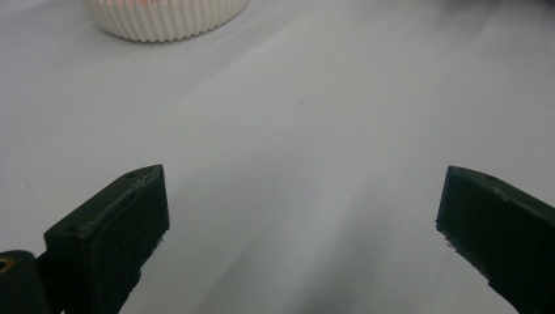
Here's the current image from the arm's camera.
Tell me if the basket at (166, 16) is beyond 39 cm from the camera.
Nope.
How far is the point at (454, 16) from the point at (271, 28)?
18.4 cm.
Looking at this photo, what's the depth of the point at (272, 130)?
18.1 cm.
Looking at this photo, what's the depth of the point at (271, 28)?
25.3 cm.
